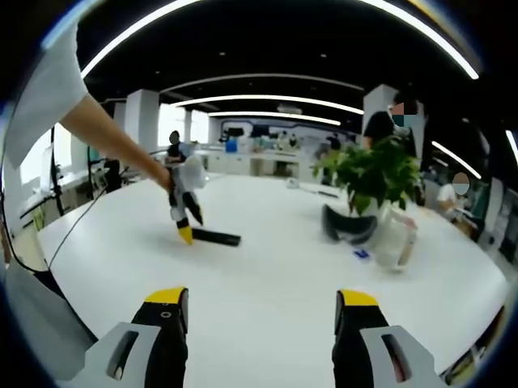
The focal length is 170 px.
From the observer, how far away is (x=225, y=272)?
317mm

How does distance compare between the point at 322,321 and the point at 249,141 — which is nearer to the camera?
the point at 322,321

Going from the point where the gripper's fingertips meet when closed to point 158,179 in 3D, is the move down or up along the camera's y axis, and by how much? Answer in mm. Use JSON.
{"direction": "up", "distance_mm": 119}

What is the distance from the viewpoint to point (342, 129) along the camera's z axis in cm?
367.2

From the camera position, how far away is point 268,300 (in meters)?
0.260

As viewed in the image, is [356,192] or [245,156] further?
[245,156]

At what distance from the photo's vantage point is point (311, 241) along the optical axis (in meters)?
0.445

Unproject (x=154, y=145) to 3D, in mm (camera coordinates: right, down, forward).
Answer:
(-2395, -1406, 3160)

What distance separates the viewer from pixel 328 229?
1.465ft

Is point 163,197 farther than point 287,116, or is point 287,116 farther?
point 287,116

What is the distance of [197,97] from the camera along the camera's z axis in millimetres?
3679

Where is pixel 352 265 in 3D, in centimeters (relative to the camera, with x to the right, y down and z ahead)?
(21.8, 13.7, 34.9)

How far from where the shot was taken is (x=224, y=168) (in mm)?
2707

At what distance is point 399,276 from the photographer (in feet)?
0.966

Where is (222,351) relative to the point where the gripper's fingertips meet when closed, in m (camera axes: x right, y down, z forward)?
(-0.063, 0.137, 0.037)

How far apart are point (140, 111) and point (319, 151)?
12.184 ft

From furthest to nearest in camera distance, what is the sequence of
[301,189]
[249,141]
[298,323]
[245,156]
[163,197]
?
[249,141] → [245,156] → [301,189] → [163,197] → [298,323]

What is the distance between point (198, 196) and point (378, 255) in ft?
2.284

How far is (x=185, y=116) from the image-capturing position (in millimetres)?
4070

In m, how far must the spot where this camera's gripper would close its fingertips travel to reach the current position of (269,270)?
0.219

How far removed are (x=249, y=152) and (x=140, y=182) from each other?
2370 millimetres

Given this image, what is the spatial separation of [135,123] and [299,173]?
11.377 ft

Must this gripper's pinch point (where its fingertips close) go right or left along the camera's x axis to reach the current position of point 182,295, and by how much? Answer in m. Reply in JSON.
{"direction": "left", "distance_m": 0.059}

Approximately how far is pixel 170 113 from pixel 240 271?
15.454ft

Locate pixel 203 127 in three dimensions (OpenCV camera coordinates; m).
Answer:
(-1.627, -2.274, 4.305)

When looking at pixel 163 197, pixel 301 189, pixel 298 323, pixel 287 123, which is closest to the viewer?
pixel 298 323

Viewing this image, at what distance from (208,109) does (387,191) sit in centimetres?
512.4
